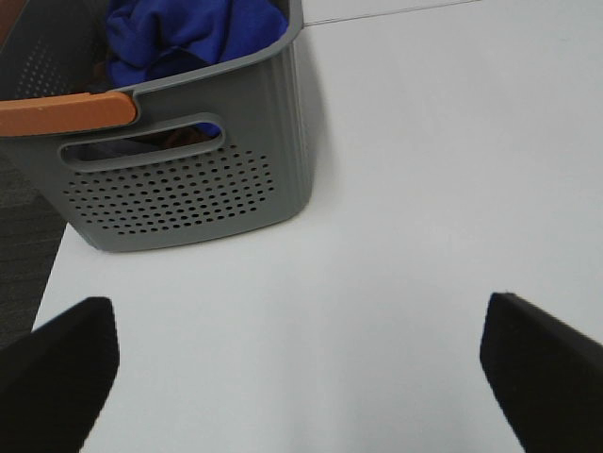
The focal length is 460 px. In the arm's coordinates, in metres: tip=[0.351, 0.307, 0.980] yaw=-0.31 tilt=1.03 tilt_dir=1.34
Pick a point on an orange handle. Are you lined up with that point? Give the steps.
Orange handle: pixel (66, 111)
Where the gripper would land if lowered vertically: below the picture
Error right in the picture ≈ -0.158 m
Error up in the picture ≈ 0.184 m
Picture right, in the arm's axes = (cos(yaw), sin(yaw)) = (cos(-0.31), sin(-0.31)) = (0.952, -0.305)
Picture up, in the arm's axes = (-sin(yaw), cos(yaw)) = (0.305, 0.952)
Move = error right × picture right + error up × picture up = -0.158 × (0.952, -0.305) + 0.184 × (0.305, 0.952) = (-0.094, 0.223) m
Goal = tip + move = (0.351, 0.307) + (-0.094, 0.223) = (0.257, 0.530) m
Length of the move = √((-0.094)² + 0.223²) = 0.242 m
Lined up (within 0.02 m)? 0.242 ≥ 0.02, so no
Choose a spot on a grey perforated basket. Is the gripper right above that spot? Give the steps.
Grey perforated basket: pixel (179, 193)
Where the gripper would land if lowered vertically: below the picture
Error right in the picture ≈ -0.119 m
Error up in the picture ≈ 0.197 m
Picture right, in the arm's axes = (cos(yaw), sin(yaw)) = (cos(-0.31), sin(-0.31)) = (0.952, -0.305)
Picture up, in the arm's axes = (-sin(yaw), cos(yaw)) = (0.305, 0.952)
Move = error right × picture right + error up × picture up = -0.119 × (0.952, -0.305) + 0.197 × (0.305, 0.952) = (-0.053, 0.224) m
Goal = tip + move = (0.351, 0.307) + (-0.053, 0.224) = (0.298, 0.531) m
Length of the move = √((-0.053)² + 0.224²) = 0.230 m
Lined up (within 0.02 m)? 0.230 ≥ 0.02, so no
